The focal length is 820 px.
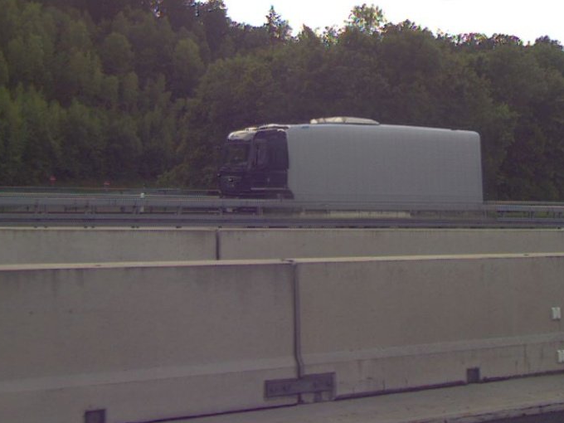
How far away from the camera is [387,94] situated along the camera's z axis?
51.7m

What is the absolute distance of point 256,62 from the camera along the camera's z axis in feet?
190

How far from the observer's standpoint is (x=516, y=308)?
6530 millimetres

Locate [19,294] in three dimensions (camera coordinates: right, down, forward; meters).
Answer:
(-1.50, 0.46, 4.66)

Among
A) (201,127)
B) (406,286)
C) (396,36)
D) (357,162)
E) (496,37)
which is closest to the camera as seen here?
(406,286)

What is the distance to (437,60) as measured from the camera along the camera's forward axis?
54922mm

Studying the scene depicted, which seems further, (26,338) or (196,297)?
(196,297)

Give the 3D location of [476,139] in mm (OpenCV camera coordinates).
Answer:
(8182, -2920, 34371)

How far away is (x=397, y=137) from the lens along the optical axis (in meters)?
32.3

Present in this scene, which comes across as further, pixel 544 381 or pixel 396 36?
pixel 396 36

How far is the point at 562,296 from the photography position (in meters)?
6.80

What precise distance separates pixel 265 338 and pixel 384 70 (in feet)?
172

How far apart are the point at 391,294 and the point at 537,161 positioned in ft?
221

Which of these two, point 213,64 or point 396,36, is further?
point 213,64

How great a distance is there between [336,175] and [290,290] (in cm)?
2538

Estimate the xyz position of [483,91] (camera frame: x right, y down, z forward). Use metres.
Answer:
(15.19, -8.72, 61.68)

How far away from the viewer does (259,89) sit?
5394 centimetres

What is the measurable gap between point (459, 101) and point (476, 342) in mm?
53178

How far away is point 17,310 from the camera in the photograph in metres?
4.67

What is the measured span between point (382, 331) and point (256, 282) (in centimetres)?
108

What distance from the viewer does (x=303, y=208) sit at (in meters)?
26.9

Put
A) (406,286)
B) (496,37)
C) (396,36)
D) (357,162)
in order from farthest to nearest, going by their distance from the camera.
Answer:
1. (496,37)
2. (396,36)
3. (357,162)
4. (406,286)

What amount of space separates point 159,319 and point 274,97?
49.1 m
